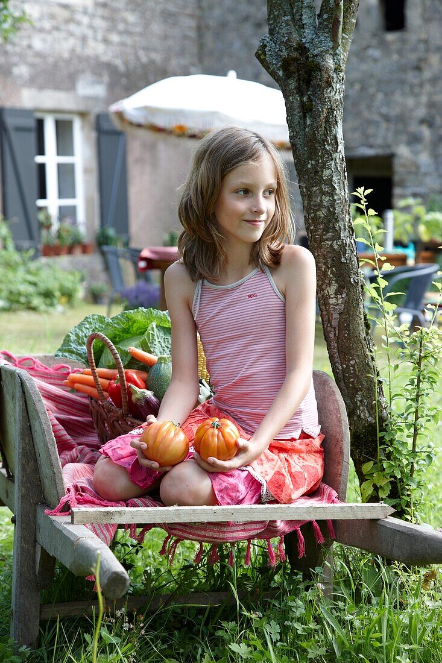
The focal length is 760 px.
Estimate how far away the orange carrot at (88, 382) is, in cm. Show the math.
Edges: (66, 379), (109, 384)
Actual size ≈ 15.6 cm
Size in pixels = √((109 − 66)² + (384 − 379)²) = 43 px
Distance from the camera = focal length × actual size / size in pixels = 760 × 15.6 / 43 = 275.7 cm
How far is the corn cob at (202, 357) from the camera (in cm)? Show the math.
Edges: (197, 332), (205, 382)
Actual size ≈ 18.7 cm
Size in pixels = √((205 − 197)² + (382 − 332)²) = 51 px
Distance from the camera = focal length × actual size / size in pixels = 760 × 18.7 / 51 = 278.7 cm
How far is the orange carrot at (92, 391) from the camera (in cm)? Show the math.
Edges: (73, 384), (108, 398)
Actual size ≈ 13.0 cm
Size in pixels = √((108 − 73)² + (398 − 384)²) = 38 px
Distance from the camera = focal length × actual size / size in pixels = 760 × 13.0 / 38 = 260.0 cm
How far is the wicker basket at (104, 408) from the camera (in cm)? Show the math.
Edges: (91, 333), (122, 434)
Actual size ≈ 34.2 cm
Size in pixels = √((122 − 91)² + (434 − 333)²) = 106 px
Distance from the camera = focal length × actual size / size in pixels = 760 × 34.2 / 106 = 245.2 cm
